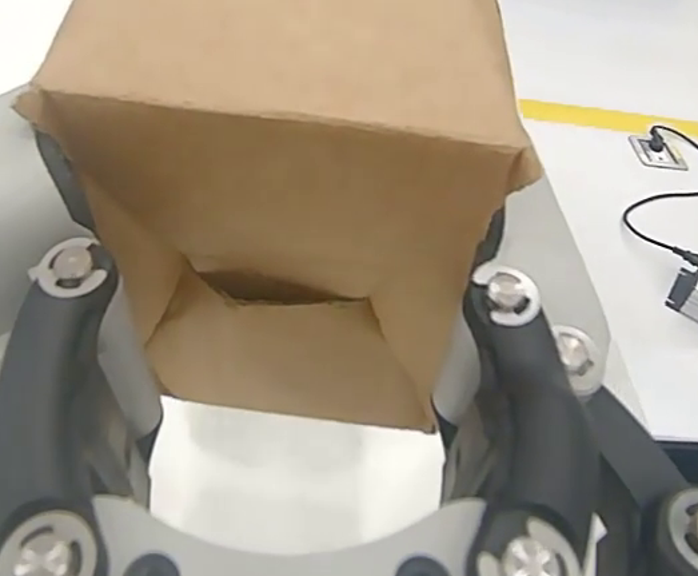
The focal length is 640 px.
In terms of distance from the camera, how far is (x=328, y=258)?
0.366ft

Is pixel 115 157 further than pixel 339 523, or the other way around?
pixel 339 523

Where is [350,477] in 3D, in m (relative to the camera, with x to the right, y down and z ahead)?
(0.000, 0.090, 0.336)

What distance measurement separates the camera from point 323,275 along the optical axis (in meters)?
0.115

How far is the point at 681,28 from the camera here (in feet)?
7.403

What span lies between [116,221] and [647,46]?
243.2cm

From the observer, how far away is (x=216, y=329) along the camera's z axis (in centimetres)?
12.6

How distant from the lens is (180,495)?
312 mm

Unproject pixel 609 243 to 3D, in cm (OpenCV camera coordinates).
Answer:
(56.4, -9.7, 144.0)

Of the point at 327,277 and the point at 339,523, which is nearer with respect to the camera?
the point at 327,277

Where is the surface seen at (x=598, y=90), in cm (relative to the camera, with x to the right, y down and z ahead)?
(75.1, -58.2, 188.3)

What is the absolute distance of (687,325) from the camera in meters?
1.304

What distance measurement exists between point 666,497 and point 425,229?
4.7cm

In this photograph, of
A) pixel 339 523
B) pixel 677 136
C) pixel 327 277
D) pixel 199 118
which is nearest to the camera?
pixel 199 118

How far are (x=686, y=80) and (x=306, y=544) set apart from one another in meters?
2.151

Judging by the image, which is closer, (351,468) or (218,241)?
(218,241)

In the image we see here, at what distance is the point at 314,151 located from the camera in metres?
0.094

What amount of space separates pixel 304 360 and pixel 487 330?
0.048 metres

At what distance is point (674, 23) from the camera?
7.488ft

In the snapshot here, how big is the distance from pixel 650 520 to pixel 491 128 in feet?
0.174

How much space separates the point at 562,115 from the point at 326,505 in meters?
1.662

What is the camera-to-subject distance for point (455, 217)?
10.3 cm

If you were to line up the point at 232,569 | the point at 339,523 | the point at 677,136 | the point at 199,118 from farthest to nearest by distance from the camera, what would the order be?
the point at 677,136, the point at 339,523, the point at 199,118, the point at 232,569
